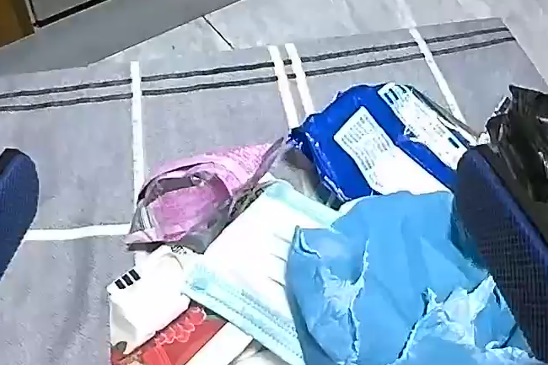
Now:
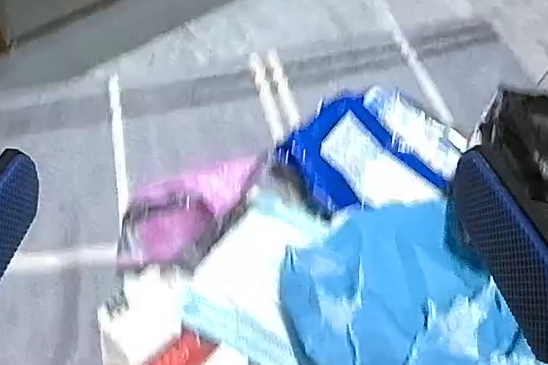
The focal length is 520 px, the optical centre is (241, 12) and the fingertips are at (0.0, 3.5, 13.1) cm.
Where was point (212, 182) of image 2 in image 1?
[227, 163]
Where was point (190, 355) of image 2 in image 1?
[196, 331]
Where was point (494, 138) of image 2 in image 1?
[502, 137]
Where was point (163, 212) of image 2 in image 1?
[178, 190]
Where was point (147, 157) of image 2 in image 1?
[164, 140]
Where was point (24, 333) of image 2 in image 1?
[35, 304]
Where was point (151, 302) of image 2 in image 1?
[161, 278]
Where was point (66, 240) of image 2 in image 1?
[81, 216]
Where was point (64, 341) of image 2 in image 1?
[74, 313]
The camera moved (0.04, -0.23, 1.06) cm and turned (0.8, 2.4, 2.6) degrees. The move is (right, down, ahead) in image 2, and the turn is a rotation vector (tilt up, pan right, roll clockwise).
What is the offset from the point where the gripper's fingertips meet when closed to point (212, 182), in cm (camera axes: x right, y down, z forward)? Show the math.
Same point in image 1: (227, 163)
Lens distortion: too large to triangulate
Depth by eye ~ 24.8 cm
Right of the camera ~ -1.4 cm
Down from the camera ~ 8.4 cm
From the fingertips = (right, down, depth) - fingertips = (-1.4, 8.4, 24.8) - (0.0, 3.5, 13.1) = (-1.4, 4.9, 11.7) cm
Is that point where the fingertips would close? no
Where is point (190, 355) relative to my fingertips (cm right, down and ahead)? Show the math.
Same point in image 1: (196, 331)
Lens distortion: too large to triangulate
Depth by eye ~ 21.2 cm
Right of the camera ~ -2.4 cm
Down from the camera ~ 16.7 cm
From the fingertips = (right, down, depth) - fingertips = (-2.4, 16.7, 21.2) - (0.0, 3.5, 13.1) = (-2.4, 13.2, 8.1) cm
Is that point where the fingertips would close? no
